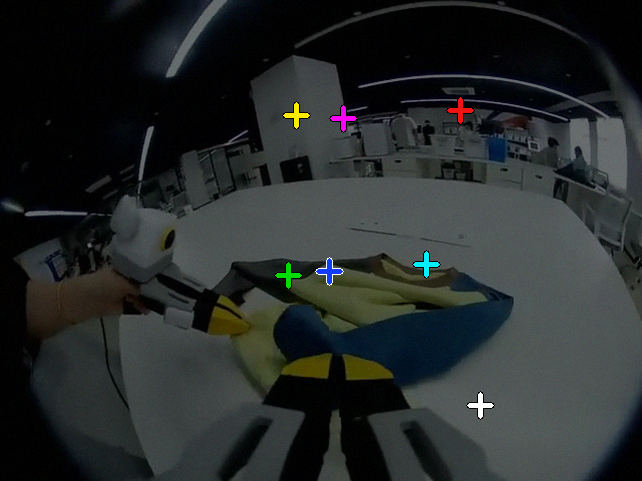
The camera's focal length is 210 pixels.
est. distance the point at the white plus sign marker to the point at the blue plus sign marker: 0.8 feet
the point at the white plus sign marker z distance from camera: 0.4 feet
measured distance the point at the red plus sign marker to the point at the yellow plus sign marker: 16.5 feet
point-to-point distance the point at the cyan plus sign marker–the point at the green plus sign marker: 0.7 feet
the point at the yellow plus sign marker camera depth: 7.7 feet
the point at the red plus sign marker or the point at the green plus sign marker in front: the point at the green plus sign marker
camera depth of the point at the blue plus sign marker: 1.0 feet
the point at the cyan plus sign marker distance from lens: 1.0 feet
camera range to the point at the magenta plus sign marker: 9.3 feet
